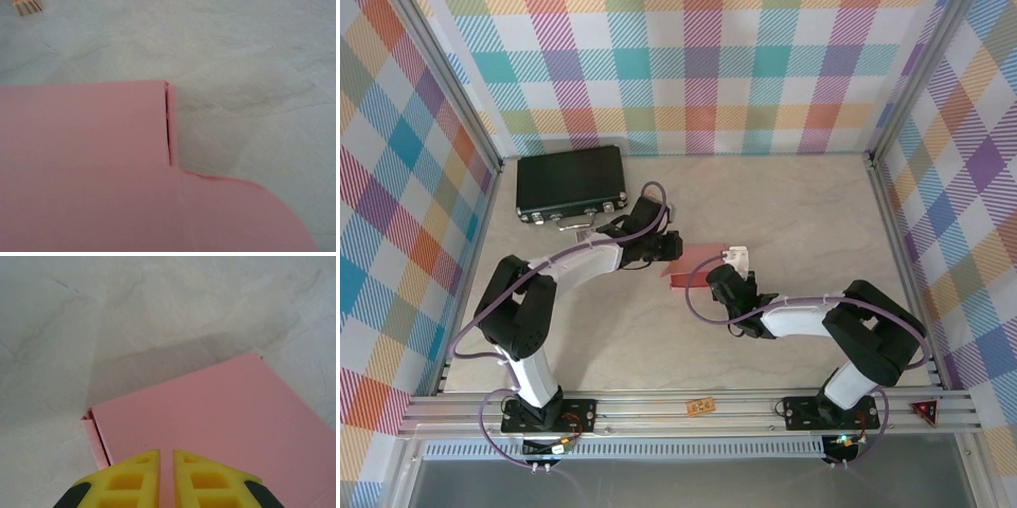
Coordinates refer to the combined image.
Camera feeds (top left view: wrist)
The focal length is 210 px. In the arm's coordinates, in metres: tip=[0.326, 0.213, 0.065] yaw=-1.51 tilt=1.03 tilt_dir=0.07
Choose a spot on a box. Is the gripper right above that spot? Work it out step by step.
Box: pixel (84, 157)
Where the gripper would land: (170, 221)
Offset right in the image ≈ -0.046 m
Offset up in the image ≈ 0.027 m
Image right, in the arm's axes = (cos(yaw), sin(yaw)) = (cos(-1.51), sin(-1.51)) = (0.061, -0.998)
Image up, in the arm's axes = (-sin(yaw), cos(yaw)) = (0.998, 0.061)
Move = offset right * image right + offset up * image up = -0.046 * (0.061, -0.998) + 0.027 * (0.998, 0.061) = (0.024, 0.048) m
Target = tip + move = (0.326, 0.213) + (0.024, 0.048) = (0.350, 0.261) m
Distance to move = sqrt(0.024^2 + 0.048^2) = 0.054 m
Lined up (within 0.02 m)? 0.054 >= 0.02, so no
